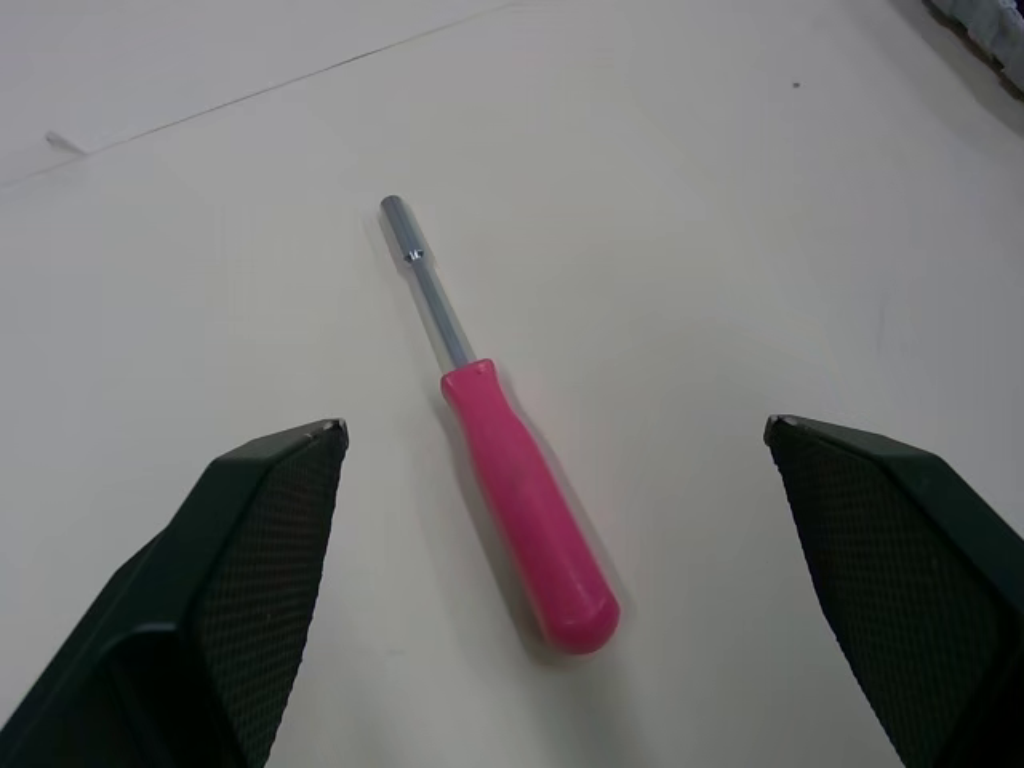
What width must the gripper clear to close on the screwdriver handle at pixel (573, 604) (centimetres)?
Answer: 1.8
